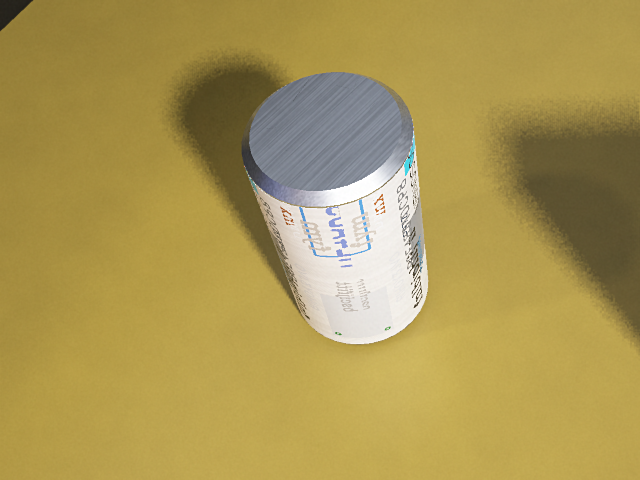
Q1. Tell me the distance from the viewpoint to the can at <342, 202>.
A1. about 28.8 cm

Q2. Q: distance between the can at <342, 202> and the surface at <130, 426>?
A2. about 17.0 cm

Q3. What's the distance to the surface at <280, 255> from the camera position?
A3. about 34.6 cm

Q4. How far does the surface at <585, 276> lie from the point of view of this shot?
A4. about 38.8 cm

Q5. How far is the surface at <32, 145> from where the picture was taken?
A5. about 49.6 cm

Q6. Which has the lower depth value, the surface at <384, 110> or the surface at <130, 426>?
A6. the surface at <384, 110>

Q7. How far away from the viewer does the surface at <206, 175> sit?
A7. about 46.0 cm

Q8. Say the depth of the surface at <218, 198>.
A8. about 45.0 cm

